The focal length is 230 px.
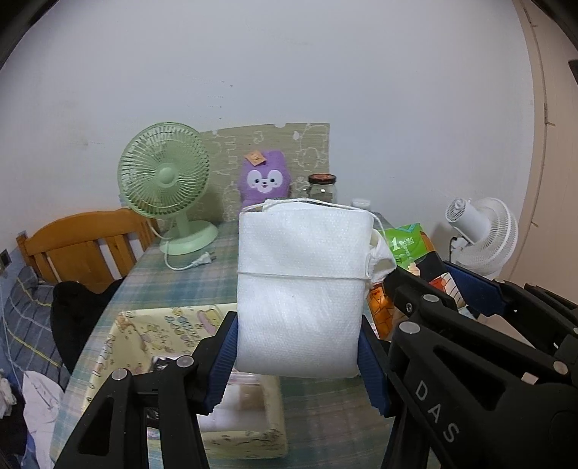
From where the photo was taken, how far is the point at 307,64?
52.8 cm

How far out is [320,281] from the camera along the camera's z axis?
0.328ft

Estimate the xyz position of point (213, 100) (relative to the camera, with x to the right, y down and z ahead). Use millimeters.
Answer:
(-209, -379, 552)

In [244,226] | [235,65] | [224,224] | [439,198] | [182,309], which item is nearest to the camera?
[244,226]

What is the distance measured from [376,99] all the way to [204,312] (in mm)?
701

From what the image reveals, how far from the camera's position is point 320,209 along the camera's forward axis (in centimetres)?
10.4

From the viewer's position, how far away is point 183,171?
17.83 inches

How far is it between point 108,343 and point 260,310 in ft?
0.754

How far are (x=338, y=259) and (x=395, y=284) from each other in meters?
0.044

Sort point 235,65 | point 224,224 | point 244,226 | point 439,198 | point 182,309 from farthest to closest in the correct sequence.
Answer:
point 439,198 > point 224,224 > point 235,65 > point 182,309 > point 244,226

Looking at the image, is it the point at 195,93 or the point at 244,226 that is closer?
the point at 244,226

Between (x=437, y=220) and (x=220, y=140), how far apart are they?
2.659ft

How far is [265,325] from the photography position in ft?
0.331

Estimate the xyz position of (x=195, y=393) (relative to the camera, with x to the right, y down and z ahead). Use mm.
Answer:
(-30, 49, 57)

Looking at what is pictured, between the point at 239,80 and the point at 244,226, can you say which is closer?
the point at 244,226

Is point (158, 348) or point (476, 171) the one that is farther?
point (476, 171)

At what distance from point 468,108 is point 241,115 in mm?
807

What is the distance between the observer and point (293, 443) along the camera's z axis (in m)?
0.177

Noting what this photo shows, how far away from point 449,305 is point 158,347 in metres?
0.330

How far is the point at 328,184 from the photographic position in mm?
575

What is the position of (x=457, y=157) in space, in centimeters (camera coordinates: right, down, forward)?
(62.0, -30.5, 67.3)

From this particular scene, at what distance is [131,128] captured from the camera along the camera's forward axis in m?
0.542

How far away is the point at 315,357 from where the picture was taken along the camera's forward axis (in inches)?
3.78
